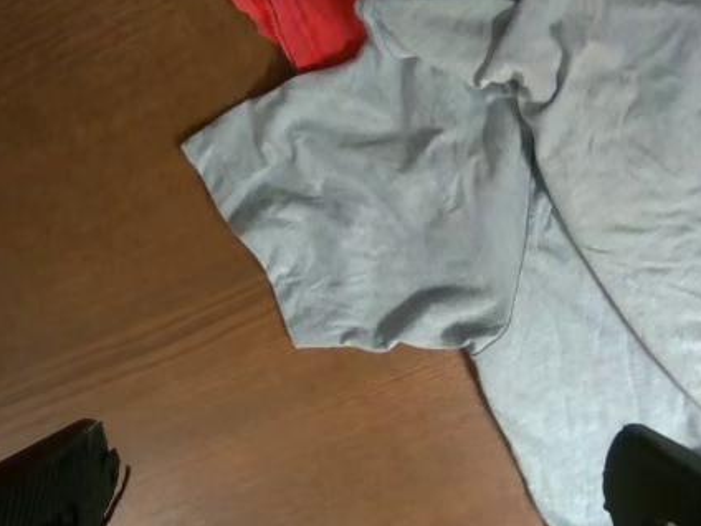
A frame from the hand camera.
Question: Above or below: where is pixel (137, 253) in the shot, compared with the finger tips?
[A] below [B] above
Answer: B

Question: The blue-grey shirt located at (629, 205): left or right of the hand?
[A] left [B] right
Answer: B

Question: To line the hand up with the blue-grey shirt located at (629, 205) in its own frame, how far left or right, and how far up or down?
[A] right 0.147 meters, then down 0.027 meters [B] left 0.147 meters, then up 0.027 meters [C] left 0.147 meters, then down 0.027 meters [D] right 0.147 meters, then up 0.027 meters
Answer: A

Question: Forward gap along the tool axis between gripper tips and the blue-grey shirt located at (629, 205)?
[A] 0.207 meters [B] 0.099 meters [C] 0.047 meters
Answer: A

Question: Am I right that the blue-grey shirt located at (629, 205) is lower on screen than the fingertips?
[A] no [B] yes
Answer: A

